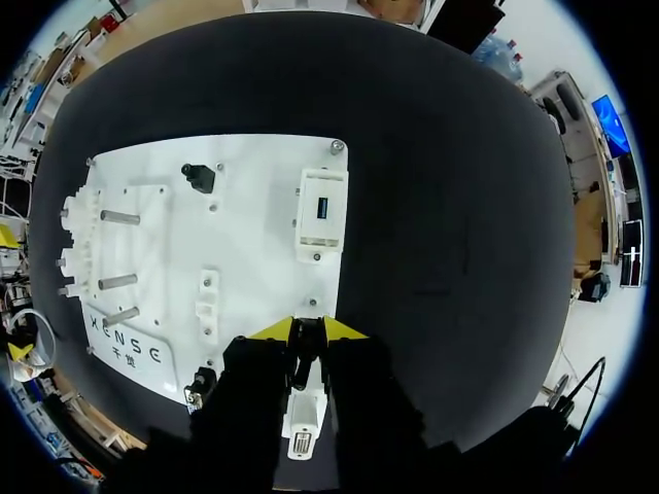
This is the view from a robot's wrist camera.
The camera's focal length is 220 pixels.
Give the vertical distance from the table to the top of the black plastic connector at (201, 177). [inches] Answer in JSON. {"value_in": 2}
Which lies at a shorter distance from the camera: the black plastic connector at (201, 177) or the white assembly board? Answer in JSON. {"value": "black plastic connector"}
